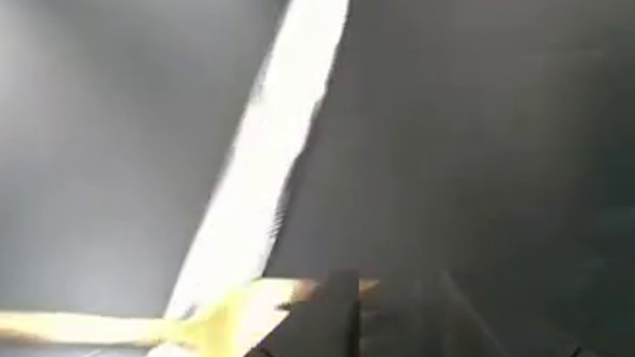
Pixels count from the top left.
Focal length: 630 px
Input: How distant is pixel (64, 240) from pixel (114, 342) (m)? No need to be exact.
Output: 0.04
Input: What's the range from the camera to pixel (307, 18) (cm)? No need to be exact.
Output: 16
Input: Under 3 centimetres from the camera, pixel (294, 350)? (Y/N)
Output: N
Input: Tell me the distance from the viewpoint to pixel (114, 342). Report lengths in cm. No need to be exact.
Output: 16
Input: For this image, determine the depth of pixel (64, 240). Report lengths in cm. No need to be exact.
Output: 18
